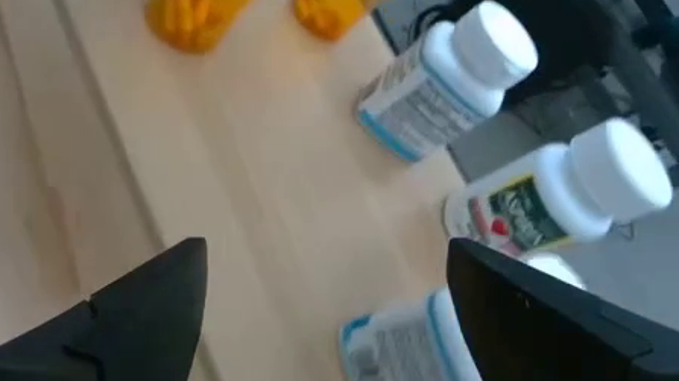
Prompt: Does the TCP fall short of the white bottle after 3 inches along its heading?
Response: nope

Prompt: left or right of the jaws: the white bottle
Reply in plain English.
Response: Hmm, right.

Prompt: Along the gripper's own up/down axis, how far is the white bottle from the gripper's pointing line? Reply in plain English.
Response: Around 2.4 inches down, I think.

